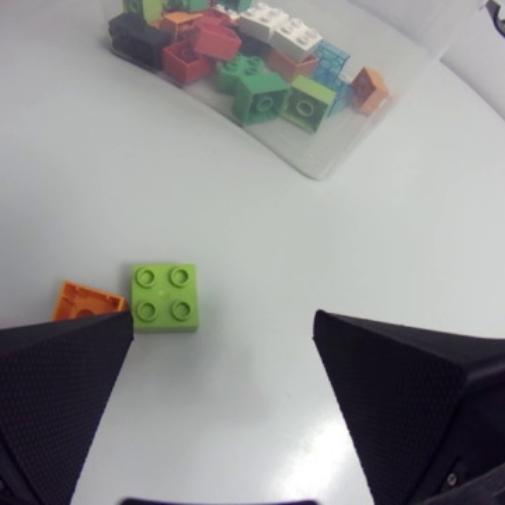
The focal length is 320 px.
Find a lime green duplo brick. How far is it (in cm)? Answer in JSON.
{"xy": [163, 282], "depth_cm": 15.0}
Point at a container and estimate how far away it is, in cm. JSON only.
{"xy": [394, 34], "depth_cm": 9.9}
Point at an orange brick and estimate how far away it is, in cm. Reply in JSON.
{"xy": [82, 302], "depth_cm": 14.1}
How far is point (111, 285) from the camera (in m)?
0.16
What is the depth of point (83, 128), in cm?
20.4
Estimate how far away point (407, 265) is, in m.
0.20
